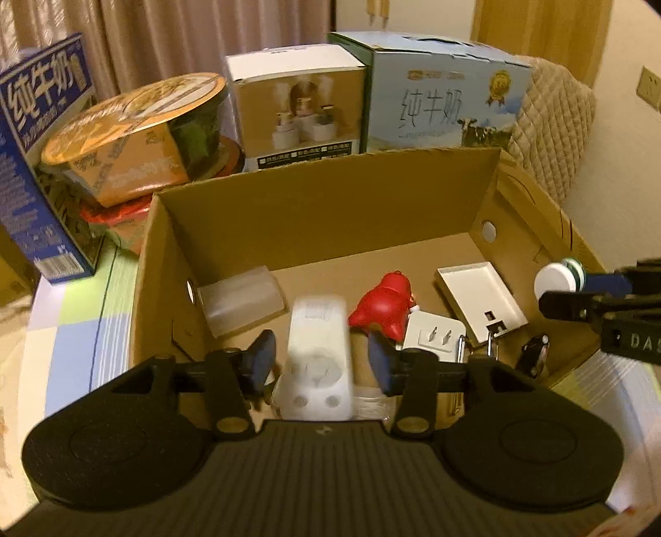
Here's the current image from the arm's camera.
Q1. Can you see whether the spot at pixel (514, 108) or the white power adapter at (316, 362) is farther from the camera?
A1. The spot at pixel (514, 108)

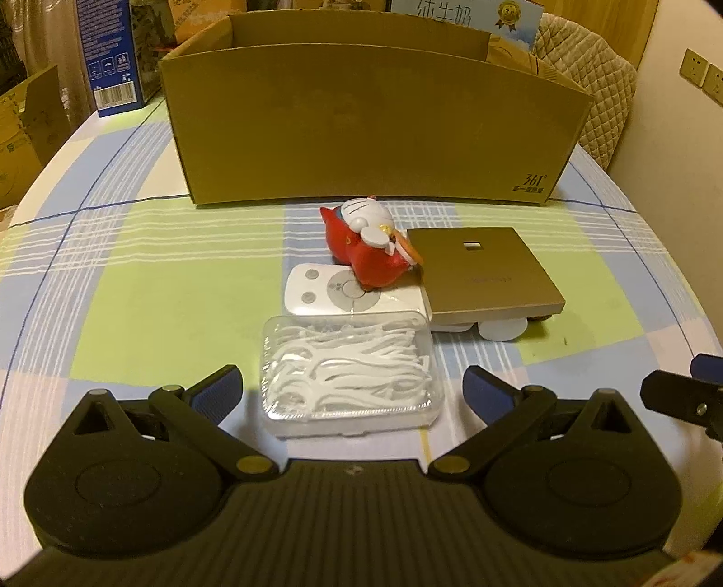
Q2. Can you see whether the blue carton at (110, 50) or the white remote at (335, 290) is farther from the camera?
A2. The blue carton

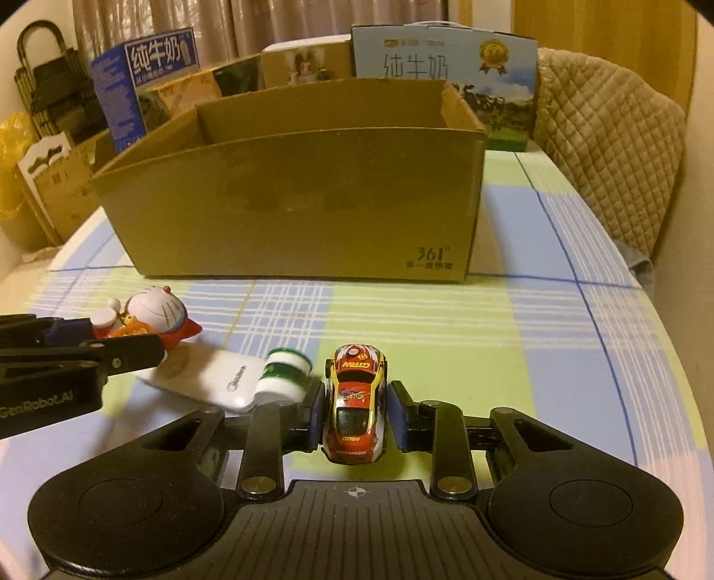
Q3. Can you see whether the spot at pixel (107, 116) or the light toy car at (356, 404) is farther from the camera?
A3. The spot at pixel (107, 116)

